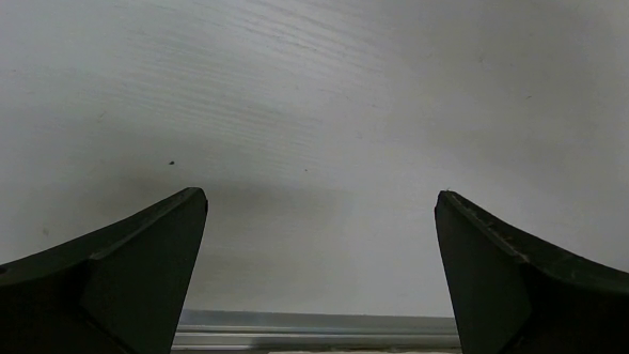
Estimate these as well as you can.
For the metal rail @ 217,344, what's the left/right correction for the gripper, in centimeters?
7.5 left
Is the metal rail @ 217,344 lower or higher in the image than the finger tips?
lower
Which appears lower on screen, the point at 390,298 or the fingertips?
the point at 390,298
